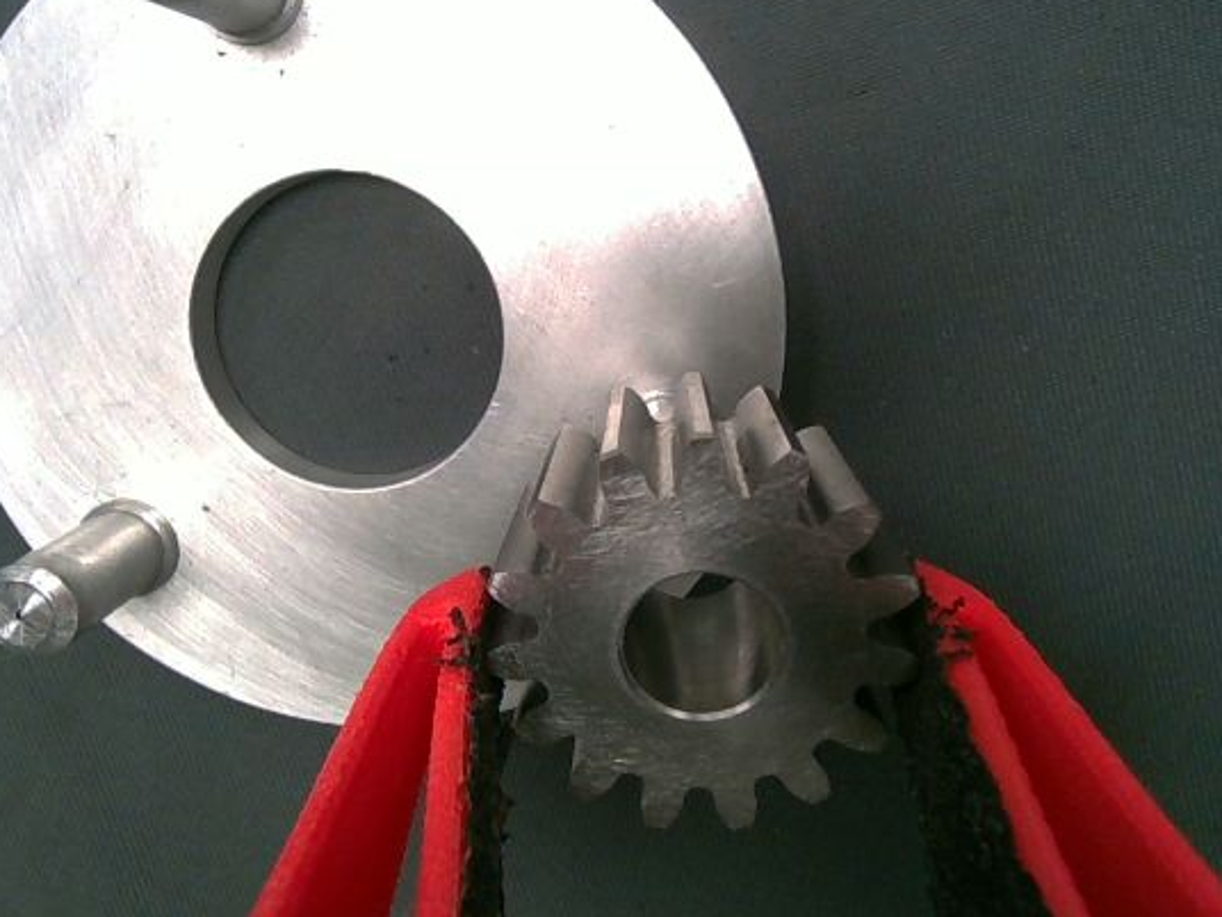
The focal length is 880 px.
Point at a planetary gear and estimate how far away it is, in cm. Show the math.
Pixel: (666, 740)
Edges: (529, 522), (886, 689)
Span in pixels = √((886 - 529)² + (689 - 522)²) = 394 px
Real span ≈ 3.9 cm
Distance = focal length · real span / span in pixels = 880 · 3.9 / 394 = 8.7 cm
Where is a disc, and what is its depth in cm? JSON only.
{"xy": [110, 261], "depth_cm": 13.8}
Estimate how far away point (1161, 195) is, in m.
0.14
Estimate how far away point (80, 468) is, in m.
0.14
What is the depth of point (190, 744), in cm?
16.3
